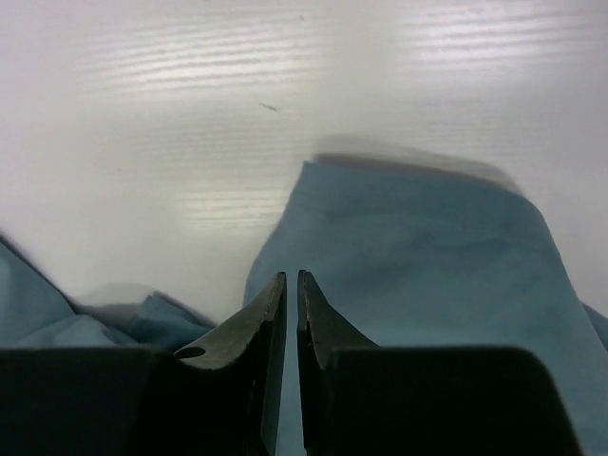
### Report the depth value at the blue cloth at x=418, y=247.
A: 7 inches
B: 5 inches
A: 7 inches

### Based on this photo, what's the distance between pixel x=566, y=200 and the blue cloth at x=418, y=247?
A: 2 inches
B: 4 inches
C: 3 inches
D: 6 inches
C: 3 inches

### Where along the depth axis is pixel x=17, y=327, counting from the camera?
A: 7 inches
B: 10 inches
B: 10 inches

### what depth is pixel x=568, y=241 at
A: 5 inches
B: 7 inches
B: 7 inches

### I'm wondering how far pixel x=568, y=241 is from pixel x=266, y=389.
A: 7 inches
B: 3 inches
A: 7 inches

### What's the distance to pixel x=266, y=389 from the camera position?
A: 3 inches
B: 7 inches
A: 3 inches

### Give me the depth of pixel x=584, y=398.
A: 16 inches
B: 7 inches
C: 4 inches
B: 7 inches

